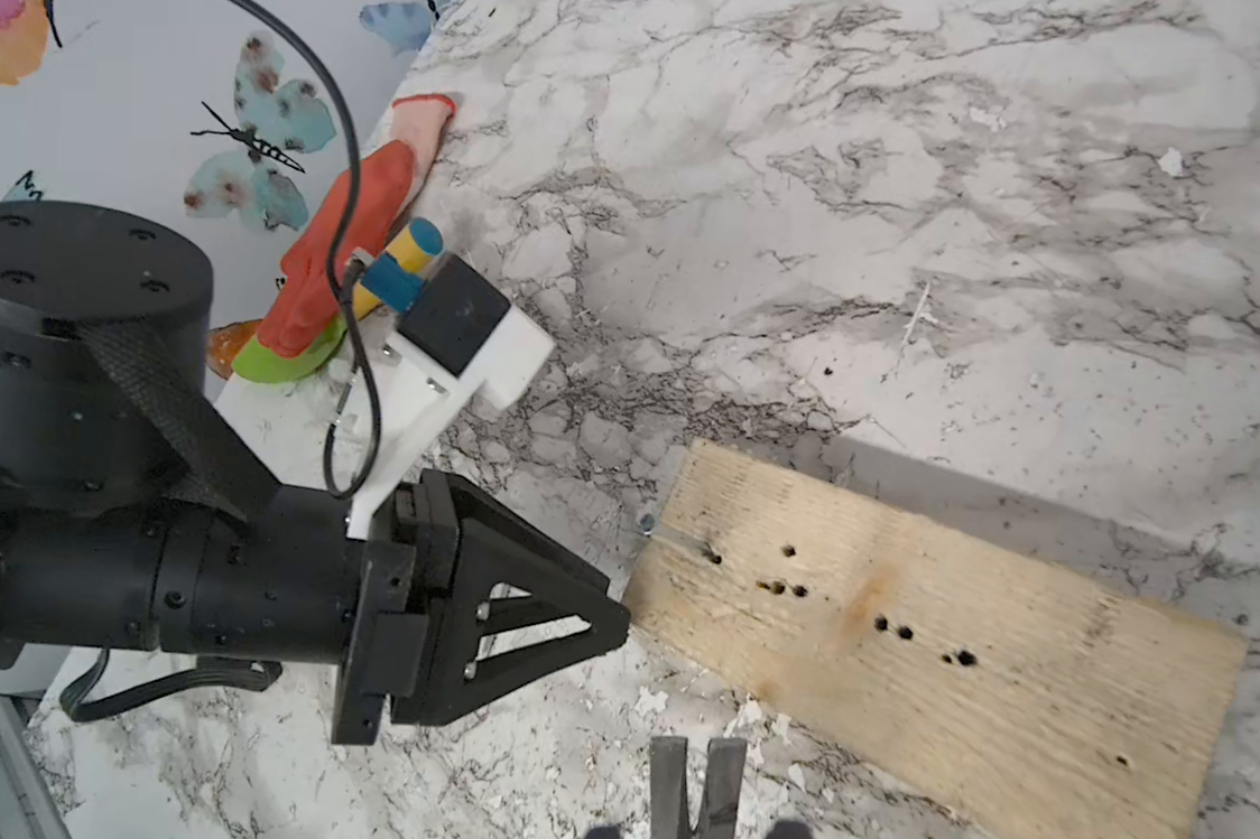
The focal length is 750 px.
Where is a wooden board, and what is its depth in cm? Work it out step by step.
Position in the image: (1055, 734)
Endpoints: (636, 570), (1203, 779)
Size in the image = sqrt((1203 - 636)^2 + (779 - 570)^2) = 604 px
Actual size ≈ 19.6 cm
Depth = focal length * actual size / size in the image = 750 * 19.6 / 604 = 24.3 cm
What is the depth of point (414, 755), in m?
0.388
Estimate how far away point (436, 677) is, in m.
0.251
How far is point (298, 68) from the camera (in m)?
0.642
